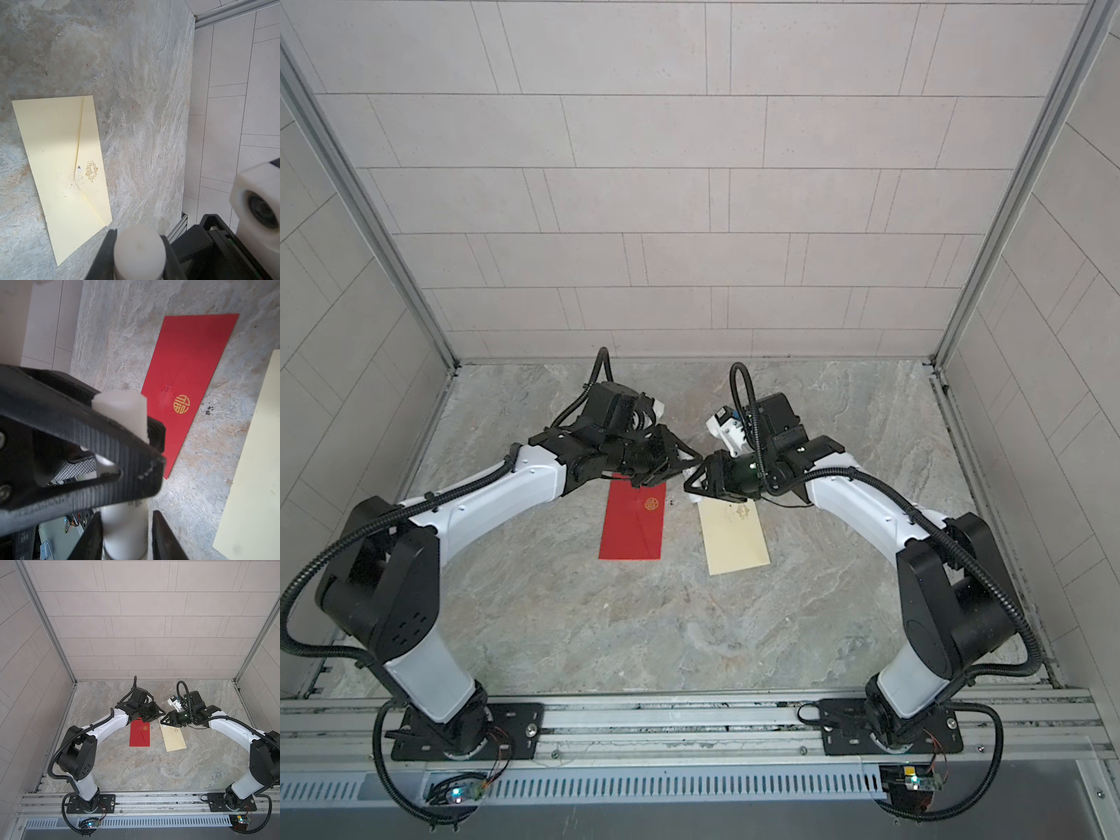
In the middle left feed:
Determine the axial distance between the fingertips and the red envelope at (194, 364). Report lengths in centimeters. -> 17.1
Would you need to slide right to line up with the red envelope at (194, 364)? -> yes
